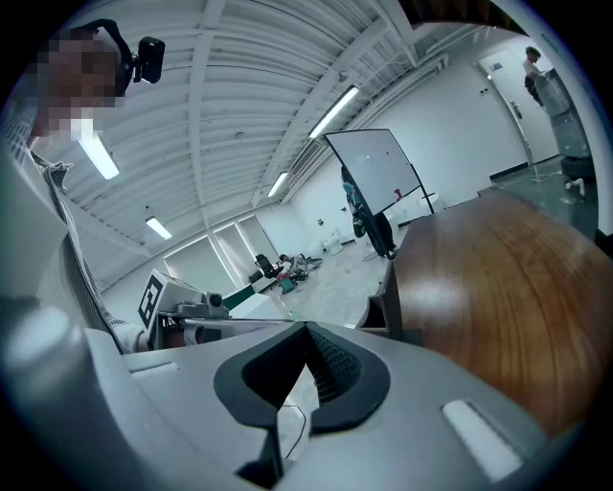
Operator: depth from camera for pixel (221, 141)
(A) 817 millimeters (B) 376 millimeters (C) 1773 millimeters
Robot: (C) 1773 millimeters
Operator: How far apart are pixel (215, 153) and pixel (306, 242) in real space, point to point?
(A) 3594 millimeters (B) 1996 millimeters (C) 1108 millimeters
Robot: (A) 3594 millimeters
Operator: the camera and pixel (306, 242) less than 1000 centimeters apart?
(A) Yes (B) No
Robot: (A) Yes
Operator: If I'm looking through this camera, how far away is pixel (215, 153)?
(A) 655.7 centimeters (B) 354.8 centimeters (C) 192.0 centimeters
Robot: (C) 192.0 centimeters
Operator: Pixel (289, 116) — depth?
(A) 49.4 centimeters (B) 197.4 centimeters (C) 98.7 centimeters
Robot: (B) 197.4 centimeters
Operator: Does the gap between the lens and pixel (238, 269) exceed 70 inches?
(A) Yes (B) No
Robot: (A) Yes
